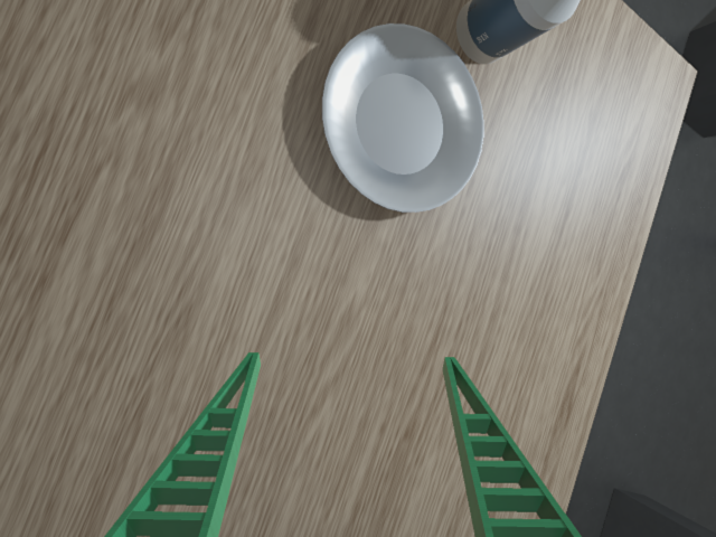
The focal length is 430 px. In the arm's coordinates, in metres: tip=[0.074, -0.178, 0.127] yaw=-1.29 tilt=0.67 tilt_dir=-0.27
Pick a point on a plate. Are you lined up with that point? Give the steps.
Plate: at (403, 118)
Where the gripper would land if lowered vertically: (256, 297)
Offset right in the picture: about 0.114 m
Offset up in the picture: about 0.142 m
Picture right, in the arm's axes = (cos(yaw), sin(yaw)) = (cos(-1.29), sin(-1.29)) = (0.277, -0.961)
Picture up, in the arm's axes = (-sin(yaw), cos(yaw)) = (0.961, 0.277)
Move = offset right * picture right + offset up * picture up = 0.114 * (0.277, -0.961) + 0.142 * (0.961, 0.277) = (0.168, -0.070) m
New position = tip + move = (0.074, -0.178) + (0.168, -0.070) = (0.242, -0.248) m
Distance to move = sqrt(0.168^2 + (-0.070)^2) = 0.182 m
Lined up (within 0.02 m)? 0.182 >= 0.02, so no
